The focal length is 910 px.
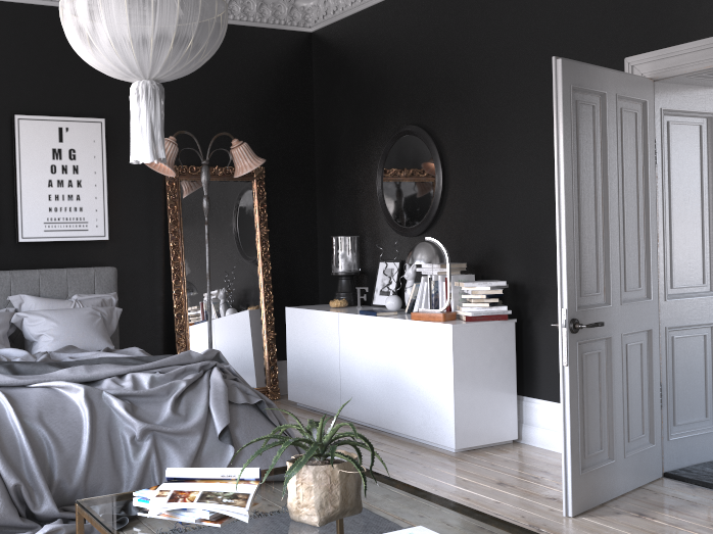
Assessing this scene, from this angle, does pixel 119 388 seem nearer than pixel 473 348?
Yes

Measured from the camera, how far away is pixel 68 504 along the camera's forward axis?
4.82 meters

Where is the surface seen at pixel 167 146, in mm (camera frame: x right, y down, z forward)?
(-1543, -982, 7294)

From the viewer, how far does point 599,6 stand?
5.78m

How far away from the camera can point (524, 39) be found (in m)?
6.35

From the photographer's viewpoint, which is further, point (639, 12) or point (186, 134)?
point (186, 134)

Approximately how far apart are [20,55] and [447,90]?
3.53 metres

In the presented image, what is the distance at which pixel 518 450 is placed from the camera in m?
6.25

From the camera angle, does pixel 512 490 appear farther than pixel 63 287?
No

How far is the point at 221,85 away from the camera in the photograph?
27.4 feet

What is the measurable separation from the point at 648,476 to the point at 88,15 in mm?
3967

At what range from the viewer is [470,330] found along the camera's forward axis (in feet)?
20.3

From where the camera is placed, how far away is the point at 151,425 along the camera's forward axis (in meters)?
5.05

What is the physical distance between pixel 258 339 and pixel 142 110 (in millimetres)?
4474

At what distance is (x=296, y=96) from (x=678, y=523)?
553 cm

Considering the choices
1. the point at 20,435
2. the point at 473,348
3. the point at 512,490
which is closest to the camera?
the point at 20,435

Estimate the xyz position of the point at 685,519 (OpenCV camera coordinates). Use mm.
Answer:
(1669, 1281, 4712)

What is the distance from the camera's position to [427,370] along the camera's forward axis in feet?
20.9

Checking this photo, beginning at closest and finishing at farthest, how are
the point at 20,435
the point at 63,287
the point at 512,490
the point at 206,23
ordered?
the point at 206,23, the point at 20,435, the point at 512,490, the point at 63,287

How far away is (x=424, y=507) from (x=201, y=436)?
2430 millimetres

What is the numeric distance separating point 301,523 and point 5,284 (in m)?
5.09

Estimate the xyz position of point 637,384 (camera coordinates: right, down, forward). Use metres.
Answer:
(1.62, 0.68, 5.33)

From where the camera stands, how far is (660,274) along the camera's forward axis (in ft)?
18.2
